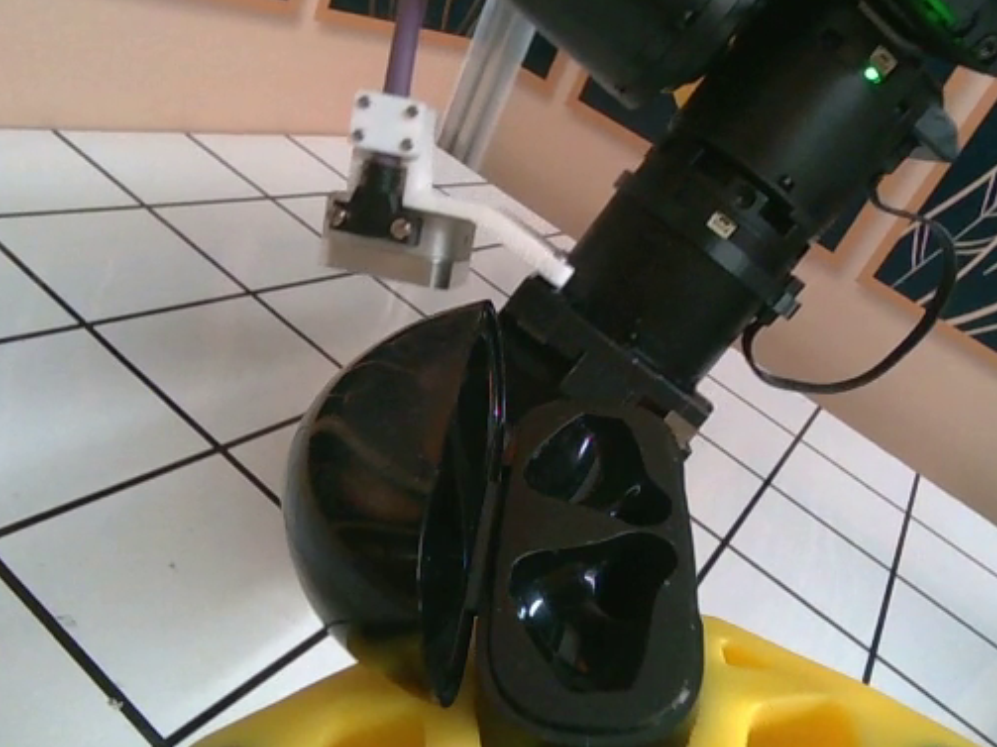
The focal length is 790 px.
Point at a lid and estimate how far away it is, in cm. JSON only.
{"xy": [395, 466], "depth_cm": 6.5}
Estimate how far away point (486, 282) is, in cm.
61.6
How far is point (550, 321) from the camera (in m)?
0.199
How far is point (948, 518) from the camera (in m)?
0.633
